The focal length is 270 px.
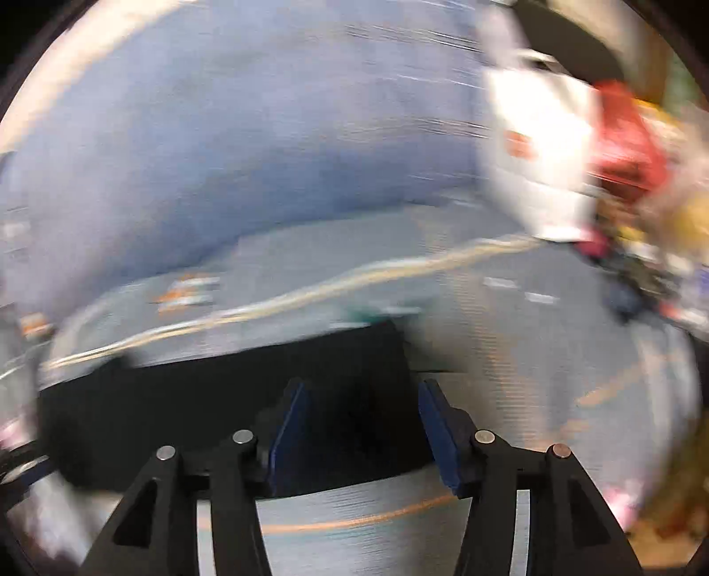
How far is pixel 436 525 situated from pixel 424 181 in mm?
412

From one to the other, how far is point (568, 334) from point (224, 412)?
30.4 centimetres

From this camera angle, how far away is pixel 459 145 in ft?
1.097

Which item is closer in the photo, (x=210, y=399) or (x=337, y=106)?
(x=210, y=399)

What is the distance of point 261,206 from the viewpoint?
0.344 metres

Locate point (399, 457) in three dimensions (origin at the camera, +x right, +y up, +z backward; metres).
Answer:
(0.027, -0.097, -0.161)

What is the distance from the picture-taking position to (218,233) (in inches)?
13.99

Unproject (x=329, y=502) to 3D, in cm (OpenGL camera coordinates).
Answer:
(-2.0, -13.3, -15.6)

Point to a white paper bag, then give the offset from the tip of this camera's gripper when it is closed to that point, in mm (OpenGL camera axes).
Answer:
[541,155], offset (215, 220, -99)

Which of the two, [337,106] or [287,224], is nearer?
[337,106]

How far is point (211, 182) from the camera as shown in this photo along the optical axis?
30.2cm

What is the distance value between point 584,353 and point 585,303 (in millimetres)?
66

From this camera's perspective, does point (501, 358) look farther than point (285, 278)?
No

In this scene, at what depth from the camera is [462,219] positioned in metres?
0.320

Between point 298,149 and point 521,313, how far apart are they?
0.322 metres

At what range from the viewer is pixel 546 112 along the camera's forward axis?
193mm

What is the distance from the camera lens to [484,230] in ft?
0.983

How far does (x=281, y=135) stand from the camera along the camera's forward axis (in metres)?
0.288
